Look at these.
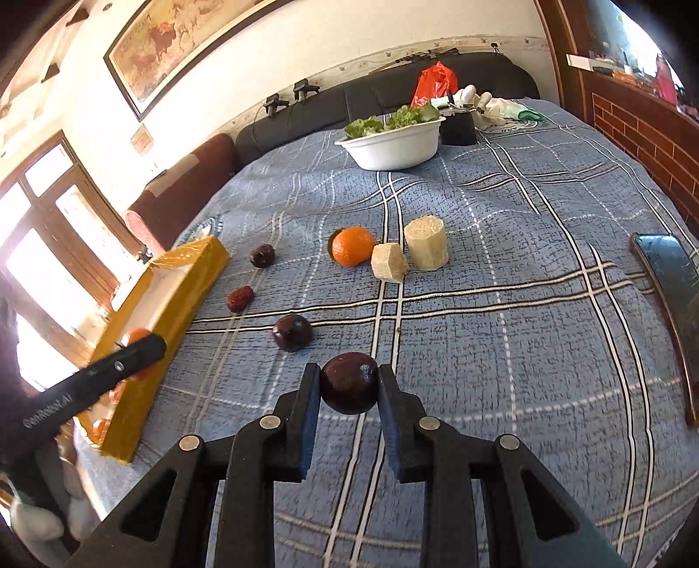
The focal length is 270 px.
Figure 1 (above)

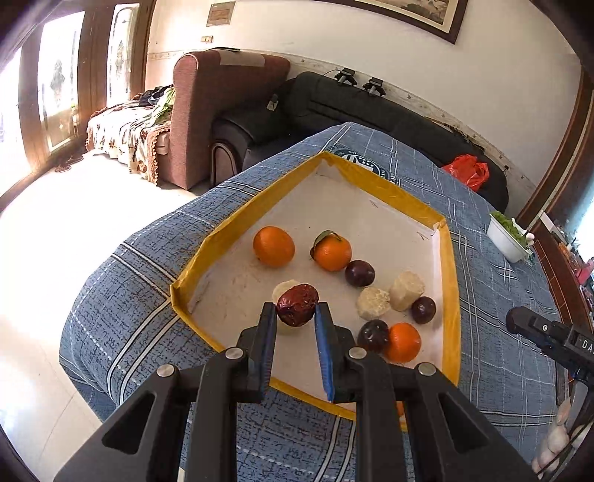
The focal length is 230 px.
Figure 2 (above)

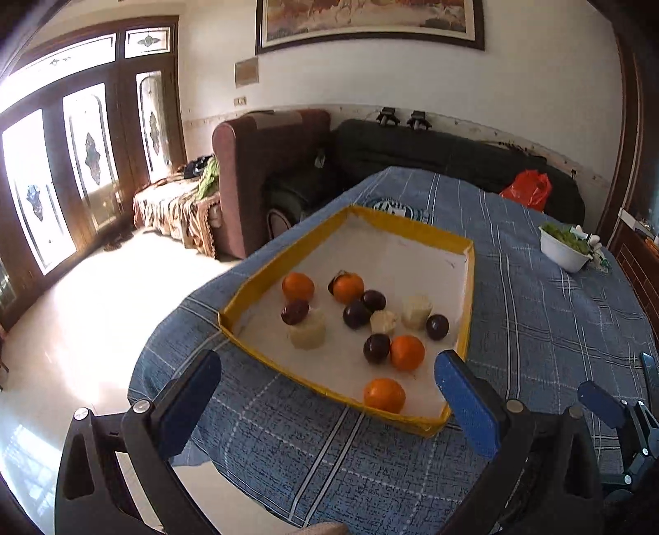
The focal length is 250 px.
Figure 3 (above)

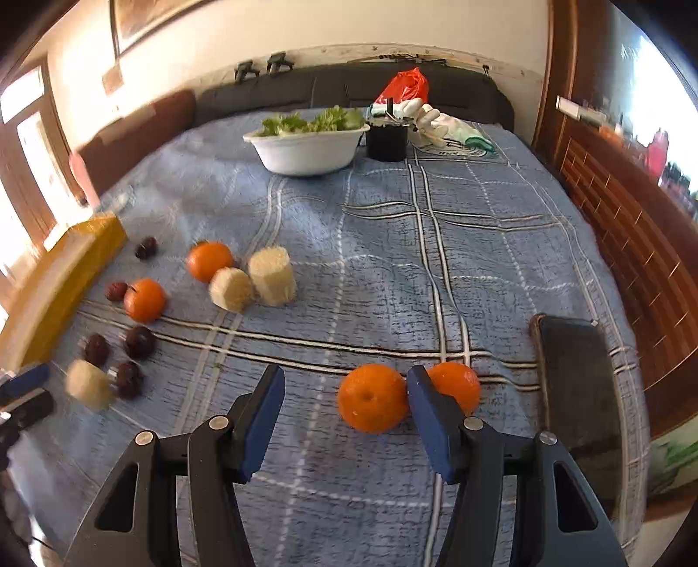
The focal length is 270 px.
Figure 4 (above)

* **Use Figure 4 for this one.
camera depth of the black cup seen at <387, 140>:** 296 mm
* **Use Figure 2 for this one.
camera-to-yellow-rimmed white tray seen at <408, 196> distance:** 323 mm
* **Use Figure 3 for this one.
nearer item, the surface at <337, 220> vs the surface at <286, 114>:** The surface at <337, 220>
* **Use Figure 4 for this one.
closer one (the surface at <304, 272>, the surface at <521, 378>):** The surface at <521, 378>
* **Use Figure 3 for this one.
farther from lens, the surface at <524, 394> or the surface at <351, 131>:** The surface at <351, 131>
